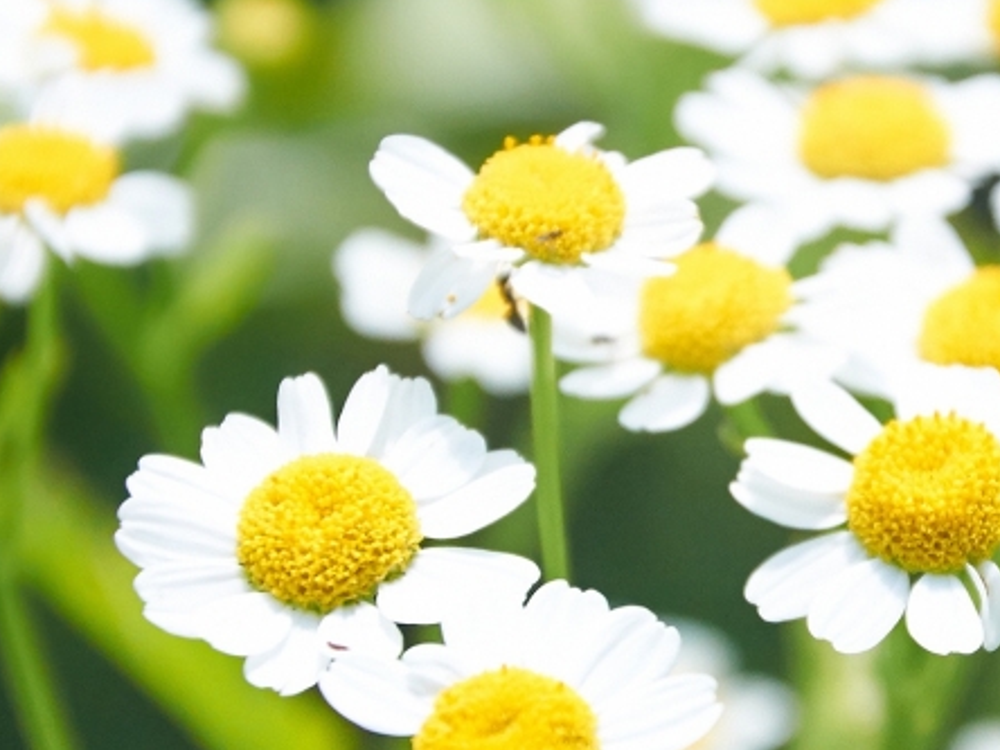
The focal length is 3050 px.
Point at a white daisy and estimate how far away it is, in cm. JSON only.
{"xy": [323, 530], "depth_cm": 14.4}
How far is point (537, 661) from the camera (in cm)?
14.1
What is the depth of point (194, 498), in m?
0.147
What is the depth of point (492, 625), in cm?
14.1
